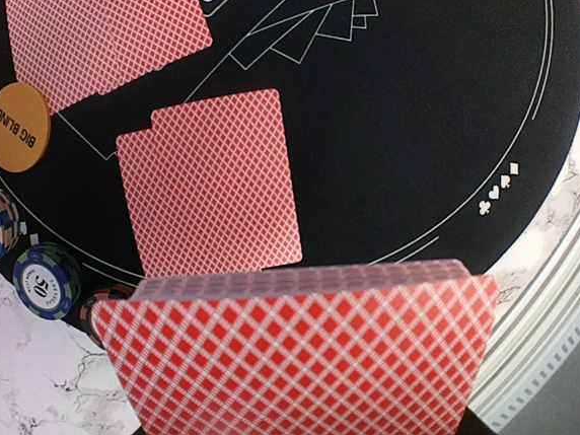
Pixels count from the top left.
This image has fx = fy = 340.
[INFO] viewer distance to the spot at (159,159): 16 cm
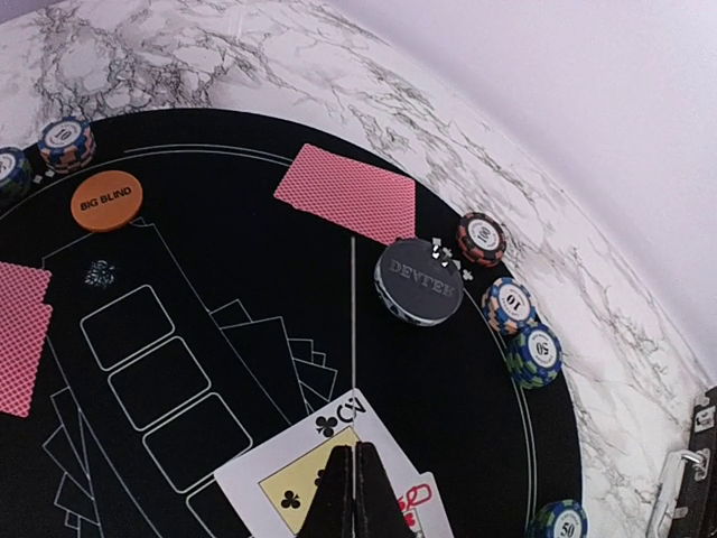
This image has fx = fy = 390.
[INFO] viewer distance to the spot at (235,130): 27 cm
